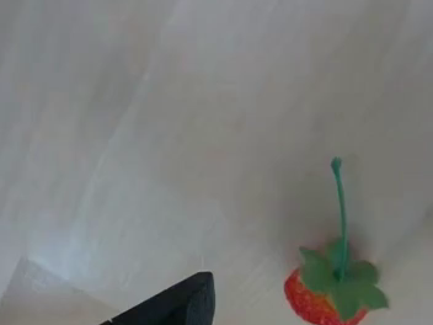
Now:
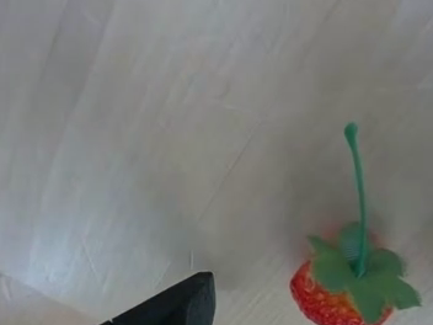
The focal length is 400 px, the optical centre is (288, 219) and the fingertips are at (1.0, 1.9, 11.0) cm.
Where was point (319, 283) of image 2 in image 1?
[306, 286]
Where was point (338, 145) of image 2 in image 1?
[326, 174]
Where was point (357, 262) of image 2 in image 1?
[339, 271]
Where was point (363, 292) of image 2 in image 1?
[342, 295]
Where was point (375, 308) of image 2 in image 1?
[351, 309]
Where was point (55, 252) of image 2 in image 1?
[87, 251]
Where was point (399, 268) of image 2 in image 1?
[374, 277]
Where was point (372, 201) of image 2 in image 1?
[354, 219]
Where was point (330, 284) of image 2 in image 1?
[315, 288]
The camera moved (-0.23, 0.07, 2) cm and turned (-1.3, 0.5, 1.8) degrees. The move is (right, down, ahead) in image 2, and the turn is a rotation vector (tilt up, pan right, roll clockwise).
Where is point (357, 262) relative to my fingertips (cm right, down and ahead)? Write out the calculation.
Same point in image 1: (339, 271)
Lens distortion: small
Corrected for the turn = (339, 271) rotated by (1.3, -0.5, -1.8) degrees = (337, 260)
Parallax in x = 337 − 357 = -20 px
Pixels from centre = 337 − 288 = 49 px
Depth = (focal length × move right − pixels from centre × move ahead) ÷ parallax = (400 × (-0.23) − 49 × 2) ÷ (-20) = (-92 − 98) ÷ (-20) = -190 ÷ (-20) = 9.5 cm
Right of the camera = (x − centre x) × depth ÷ focal length = (357 − 288) × 9.5 ÷ 400 = 1.6 cm
Down from the camera = (y − centre y) × depth ÷ focal length = (262 − 219) × 9.5 ÷ 400 = 1.0 cm
From the fingertips = (right, down, depth) − fingertips = (1.6, 1.0, 9.5) − (1.0, 1.9, 11.0) = (0.6, -0.9, -1.5) cm
Would closing now pinch that exact spot? maybe
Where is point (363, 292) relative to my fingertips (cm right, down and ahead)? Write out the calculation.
Same point in image 1: (342, 295)
Lens distortion: small
Corrected for the turn = (342, 295) rotated by (1.3, -0.5, -1.8) degrees = (340, 284)
Parallax in x = 340 − 363 = -23 px
Pixels from centre = 340 − 288 = 52 px
Depth = (focal length × move right − pixels from centre × move ahead) ÷ parallax = (400 × (-0.23) − 52 × 2) ÷ (-23) = (-92 − 104) ÷ (-23) = -196 ÷ (-23) = 8.5 cm
Right of the camera = (x − centre x) × depth ÷ focal length = (363 − 288) × 8.5 ÷ 400 = 1.6 cm
Down from the camera = (y − centre y) × depth ÷ focal length = (292 − 219) × 8.5 ÷ 400 = 1.6 cm
From the fingertips = (right, down, depth) − fingertips = (1.6, 1.6, 8.5) − (1.0, 1.9, 11.0) = (0.6, -0.3, -2.5) cm
Would closing now pinch that exact spot? maybe
